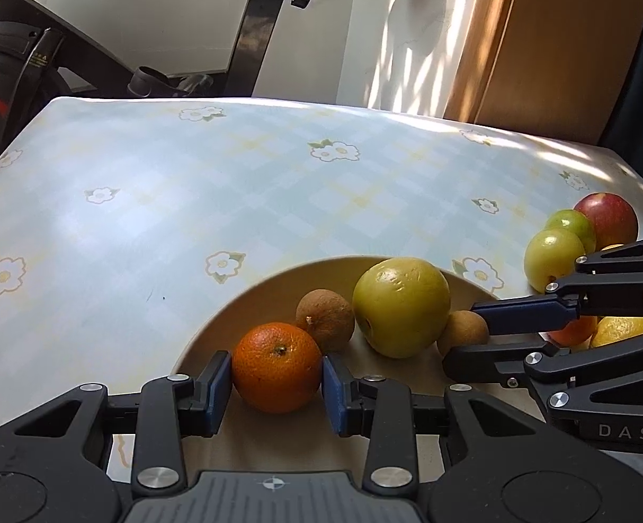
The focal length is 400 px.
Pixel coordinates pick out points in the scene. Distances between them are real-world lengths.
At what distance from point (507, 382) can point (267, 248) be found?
0.154 meters

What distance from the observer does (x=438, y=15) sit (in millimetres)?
538

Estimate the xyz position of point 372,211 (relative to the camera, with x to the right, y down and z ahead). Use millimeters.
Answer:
(37, -36, 282)

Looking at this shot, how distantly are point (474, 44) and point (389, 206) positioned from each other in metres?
0.349

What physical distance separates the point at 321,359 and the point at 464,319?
0.261ft

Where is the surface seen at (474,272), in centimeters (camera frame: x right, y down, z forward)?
(10.5, 0.7, 25.6)

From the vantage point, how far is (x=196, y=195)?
26.1 centimetres

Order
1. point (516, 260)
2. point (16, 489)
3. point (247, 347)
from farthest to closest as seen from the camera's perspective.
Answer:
point (516, 260) → point (247, 347) → point (16, 489)

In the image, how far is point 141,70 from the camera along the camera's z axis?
482 millimetres

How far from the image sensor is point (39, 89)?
0.556 meters

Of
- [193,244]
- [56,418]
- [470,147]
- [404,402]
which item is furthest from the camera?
[470,147]

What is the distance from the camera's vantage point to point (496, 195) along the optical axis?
336 mm

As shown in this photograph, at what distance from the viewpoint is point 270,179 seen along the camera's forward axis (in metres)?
0.288

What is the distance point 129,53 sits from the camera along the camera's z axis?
32.67 inches

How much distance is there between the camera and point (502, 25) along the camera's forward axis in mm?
404

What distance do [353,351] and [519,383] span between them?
82mm

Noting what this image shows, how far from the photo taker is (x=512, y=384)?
14.6cm

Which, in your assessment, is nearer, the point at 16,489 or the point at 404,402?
the point at 16,489

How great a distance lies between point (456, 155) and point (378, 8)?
581 mm

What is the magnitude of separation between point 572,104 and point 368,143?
1.387ft

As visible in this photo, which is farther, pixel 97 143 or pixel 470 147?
pixel 470 147

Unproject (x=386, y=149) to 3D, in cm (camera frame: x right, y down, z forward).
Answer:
(6.1, -10.3, 35.3)

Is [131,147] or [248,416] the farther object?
[131,147]
